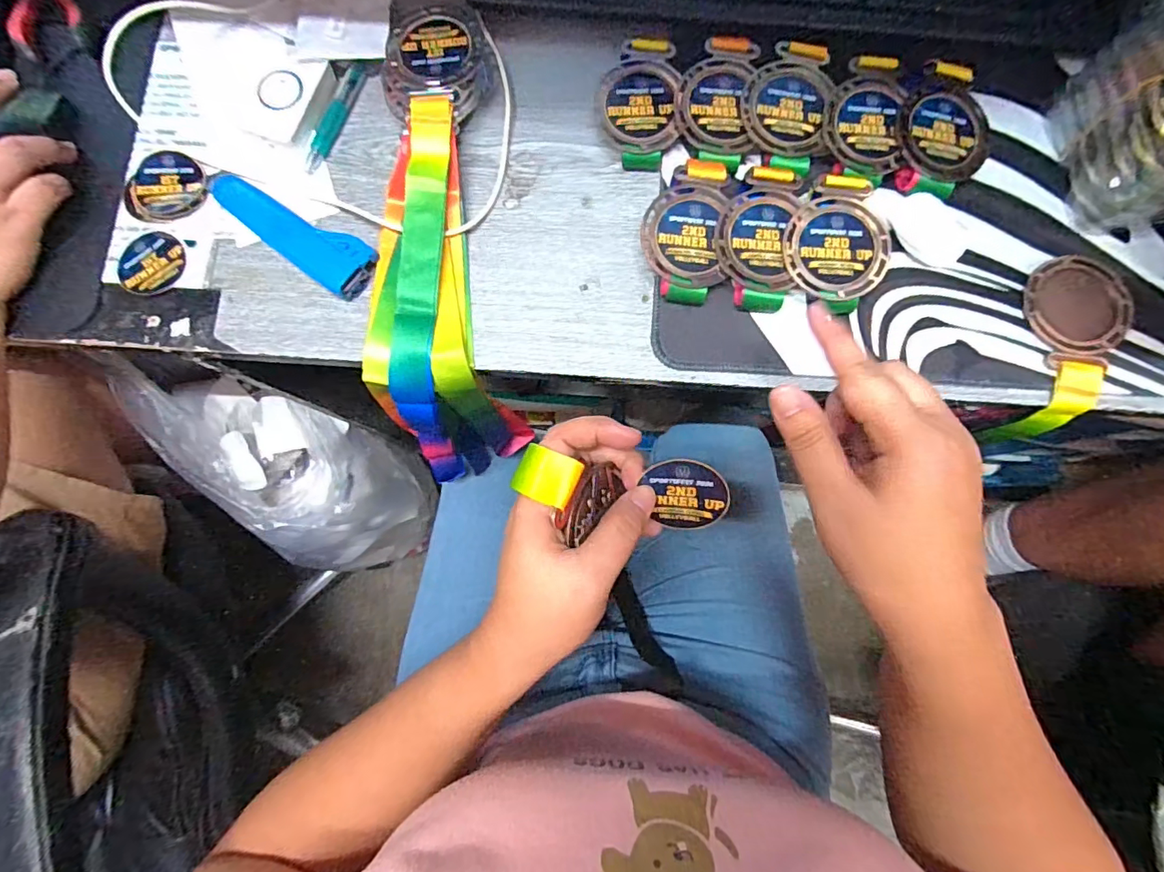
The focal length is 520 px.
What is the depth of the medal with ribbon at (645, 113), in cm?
35.9
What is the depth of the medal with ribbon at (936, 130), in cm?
34.1
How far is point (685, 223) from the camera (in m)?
0.331
